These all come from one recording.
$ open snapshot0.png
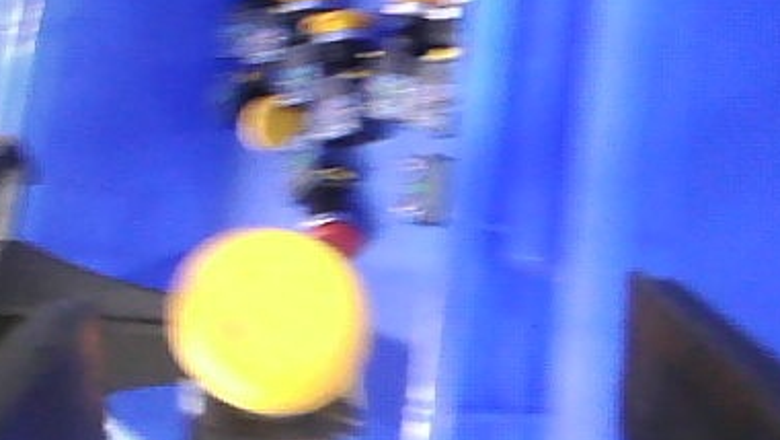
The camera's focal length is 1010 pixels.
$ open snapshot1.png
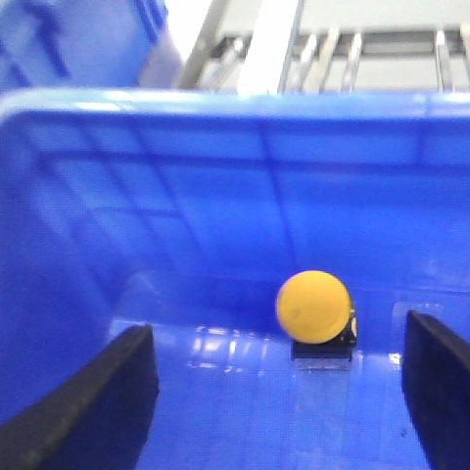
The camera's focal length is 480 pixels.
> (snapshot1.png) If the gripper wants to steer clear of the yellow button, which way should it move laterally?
Left
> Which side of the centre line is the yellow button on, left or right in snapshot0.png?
Left
